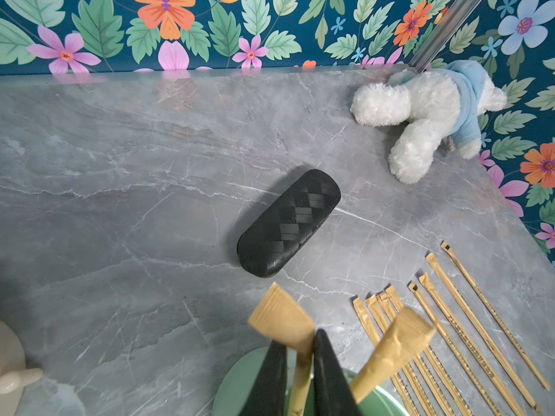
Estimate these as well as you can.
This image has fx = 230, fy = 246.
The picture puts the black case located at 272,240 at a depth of 0.256 m.
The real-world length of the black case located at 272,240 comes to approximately 0.156 m.
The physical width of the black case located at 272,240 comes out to 0.057 m.
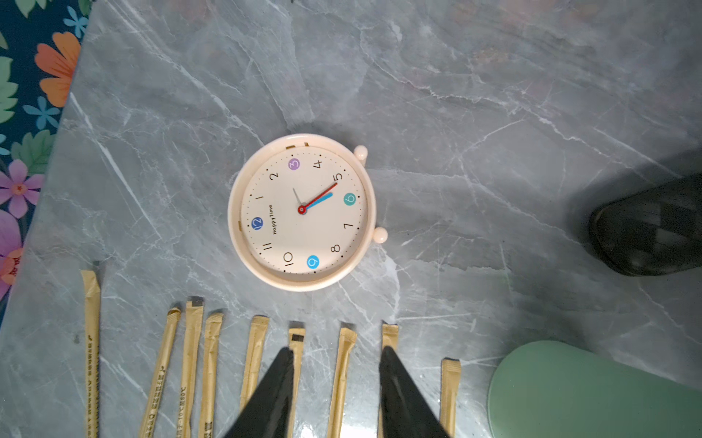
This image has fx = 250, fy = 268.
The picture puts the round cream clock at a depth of 0.208 m.
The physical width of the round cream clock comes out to 0.121 m.
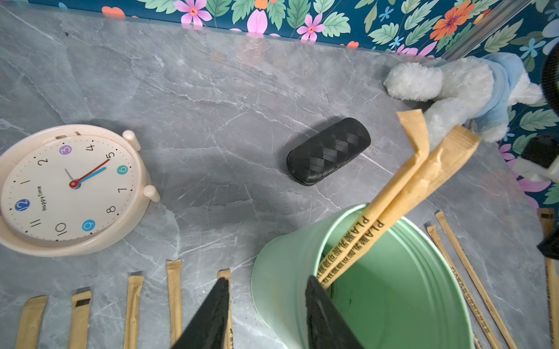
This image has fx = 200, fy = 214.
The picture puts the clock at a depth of 0.194 m.
